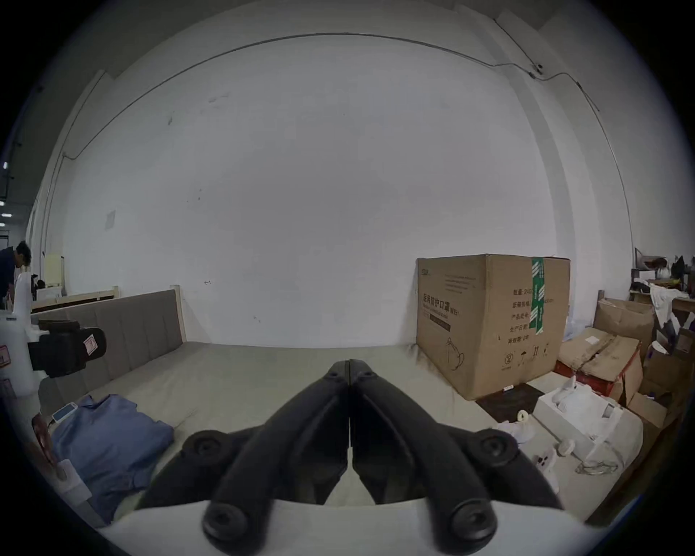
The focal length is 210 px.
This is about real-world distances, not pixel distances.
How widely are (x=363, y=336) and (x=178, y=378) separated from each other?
97.7 cm

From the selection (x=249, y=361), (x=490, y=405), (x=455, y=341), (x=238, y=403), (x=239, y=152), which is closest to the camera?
(x=490, y=405)

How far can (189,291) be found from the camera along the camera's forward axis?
1.083 m

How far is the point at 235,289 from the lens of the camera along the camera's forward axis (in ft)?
3.590

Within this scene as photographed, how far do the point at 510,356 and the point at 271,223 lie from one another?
50.21 inches

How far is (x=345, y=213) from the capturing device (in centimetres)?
108.7

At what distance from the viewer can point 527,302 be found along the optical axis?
52.0 centimetres

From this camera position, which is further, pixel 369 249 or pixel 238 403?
pixel 369 249

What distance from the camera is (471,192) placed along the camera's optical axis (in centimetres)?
107.9

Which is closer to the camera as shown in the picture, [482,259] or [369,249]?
[482,259]

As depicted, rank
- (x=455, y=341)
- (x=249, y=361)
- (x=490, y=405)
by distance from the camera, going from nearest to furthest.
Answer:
(x=490, y=405), (x=455, y=341), (x=249, y=361)

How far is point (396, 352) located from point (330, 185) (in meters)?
0.979

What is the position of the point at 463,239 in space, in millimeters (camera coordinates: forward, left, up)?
(1102, -699, 235)

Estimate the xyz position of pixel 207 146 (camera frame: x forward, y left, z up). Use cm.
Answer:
(102.1, 98.1, 92.3)

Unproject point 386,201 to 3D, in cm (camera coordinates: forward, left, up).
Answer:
(108.7, -21.8, 43.1)

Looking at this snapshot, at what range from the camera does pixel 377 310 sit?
112.8 centimetres

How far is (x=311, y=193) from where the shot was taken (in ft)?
3.520

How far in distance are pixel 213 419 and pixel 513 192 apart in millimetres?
2021

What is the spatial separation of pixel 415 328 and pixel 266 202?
1129 millimetres

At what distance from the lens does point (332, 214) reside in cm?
108.5

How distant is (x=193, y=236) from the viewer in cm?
106.3

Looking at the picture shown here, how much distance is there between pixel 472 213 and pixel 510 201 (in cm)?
38.3

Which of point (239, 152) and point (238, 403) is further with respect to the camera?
point (239, 152)
